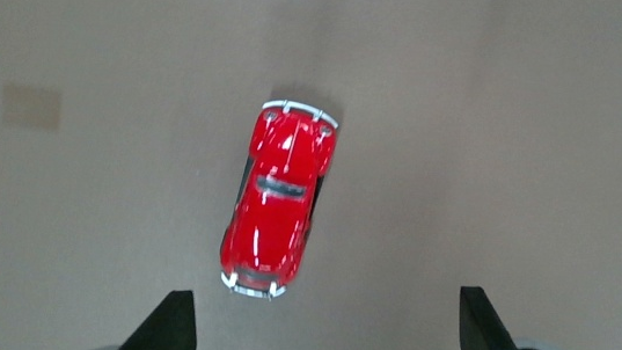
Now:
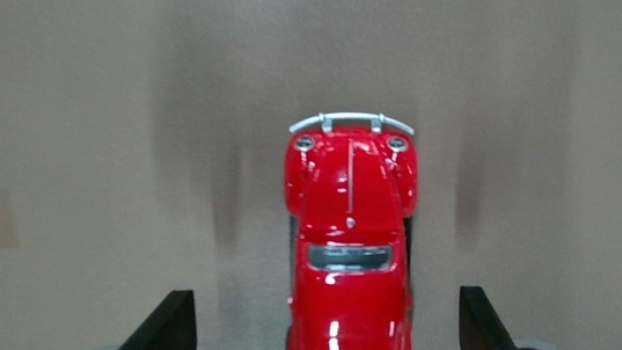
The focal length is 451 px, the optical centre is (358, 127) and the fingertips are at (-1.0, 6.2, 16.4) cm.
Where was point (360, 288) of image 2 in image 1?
[280, 208]
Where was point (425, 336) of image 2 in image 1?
[312, 250]
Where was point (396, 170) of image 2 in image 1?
[320, 147]
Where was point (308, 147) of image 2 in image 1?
[272, 119]
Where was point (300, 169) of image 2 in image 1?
[264, 131]
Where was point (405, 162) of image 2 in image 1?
[327, 143]
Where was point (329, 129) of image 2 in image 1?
[287, 111]
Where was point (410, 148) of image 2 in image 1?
[332, 136]
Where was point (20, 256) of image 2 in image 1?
[57, 138]
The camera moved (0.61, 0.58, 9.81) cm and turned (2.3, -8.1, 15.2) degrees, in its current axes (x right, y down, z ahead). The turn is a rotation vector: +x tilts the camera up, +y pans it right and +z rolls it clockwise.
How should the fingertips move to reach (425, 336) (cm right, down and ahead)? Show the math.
Match in image 1: (312, 250)
Lens distortion: small
With the camera's turn undone = (312, 250) rotated by (-2.3, 8.1, -15.2) degrees = (412, 269)
Parallax in y = 269 − 336 = -67 px
Pixels from centre = 269 − 127 = 142 px
Depth = (focal length × move down − pixels from centre × move ahead) ÷ parallax = (451 × 0.58 − 142 × 9.81) ÷ (-67) = (261.58 − 1393.02) ÷ (-67) = -1131.44 ÷ (-67) = 16.9 cm
Right of the camera = (x − centre x) × depth ÷ focal length = (425 − 358) × 16.9 ÷ 451 = 2.5 cm
Down from the camera = (y − centre y) × depth ÷ focal length = (336 − 127) × 16.9 ÷ 451 = 7.8 cm
From the fingertips = (right, down, depth) − fingertips = (2.5, 7.8, 16.9) − (-1.0, 6.2, 16.4) = (3.5, 1.6, 0.5) cm
Between the fingers? maybe
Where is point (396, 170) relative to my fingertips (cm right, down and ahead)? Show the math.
Match in image 1: (320, 147)
Lens distortion: small
With the camera's turn undone = (320, 147) rotated by (-2.3, 8.1, -15.2) degrees = (392, 166)
Parallax in x = 392 − 396 = -4 px, too small to triangulate
Depth by eye ≈ 14.5 cm
Right of the camera = (x − centre x) × depth ÷ focal length = (396 − 358) × 14.5 ÷ 451 = 1.2 cm
Down from the camera = (y − centre y) × depth ÷ focal length = (170 − 127) × 14.5 ÷ 451 = 1.4 cm
From the fingertips = (right, down, depth) − fingertips = (1.2, 1.4, 14.5) − (-1.0, 6.2, 16.4) = (2.2, -4.8, -1.9) cm
Between the fingers? no
